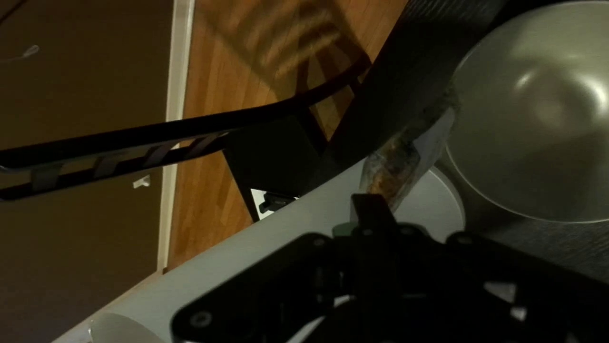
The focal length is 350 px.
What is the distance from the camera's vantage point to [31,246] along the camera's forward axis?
7.264ft

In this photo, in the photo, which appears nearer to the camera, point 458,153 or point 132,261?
point 458,153

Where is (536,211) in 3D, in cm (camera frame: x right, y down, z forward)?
(19.5, 3.3, 29.7)

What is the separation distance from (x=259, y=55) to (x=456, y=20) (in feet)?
4.88

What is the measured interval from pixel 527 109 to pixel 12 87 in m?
1.92

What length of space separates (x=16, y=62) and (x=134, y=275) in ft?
8.24

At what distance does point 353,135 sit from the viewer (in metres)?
0.47

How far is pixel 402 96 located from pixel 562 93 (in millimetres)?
148

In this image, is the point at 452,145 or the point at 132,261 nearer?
the point at 452,145

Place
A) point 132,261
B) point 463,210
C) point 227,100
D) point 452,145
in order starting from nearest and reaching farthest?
point 452,145
point 463,210
point 227,100
point 132,261

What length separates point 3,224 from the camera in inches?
77.42

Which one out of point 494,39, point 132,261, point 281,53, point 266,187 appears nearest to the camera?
point 494,39

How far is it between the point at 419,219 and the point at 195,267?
21.9 cm

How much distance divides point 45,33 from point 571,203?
1898 mm

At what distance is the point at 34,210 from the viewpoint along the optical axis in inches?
81.88

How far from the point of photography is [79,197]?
2.28 m

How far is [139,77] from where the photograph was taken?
6.496ft

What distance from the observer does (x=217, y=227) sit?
284.8 cm

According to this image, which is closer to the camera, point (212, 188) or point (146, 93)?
point (146, 93)

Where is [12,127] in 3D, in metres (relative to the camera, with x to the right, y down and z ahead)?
(-1.358, -0.209, 1.609)

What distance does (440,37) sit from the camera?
340 millimetres

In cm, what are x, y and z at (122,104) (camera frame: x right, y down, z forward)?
(-105.8, -39.7, 200.5)

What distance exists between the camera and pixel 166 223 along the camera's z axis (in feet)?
10.88
